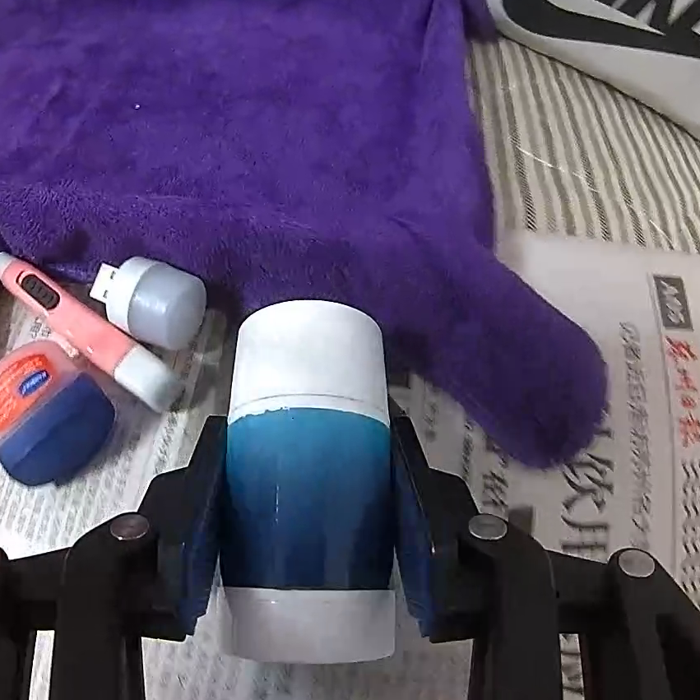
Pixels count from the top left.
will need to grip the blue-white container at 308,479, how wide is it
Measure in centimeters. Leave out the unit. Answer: 3.3
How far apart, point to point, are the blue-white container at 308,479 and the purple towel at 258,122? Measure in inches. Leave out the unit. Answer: 6.0
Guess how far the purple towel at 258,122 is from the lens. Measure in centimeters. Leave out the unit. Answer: 19.6
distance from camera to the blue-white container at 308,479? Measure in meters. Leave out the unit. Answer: 0.091
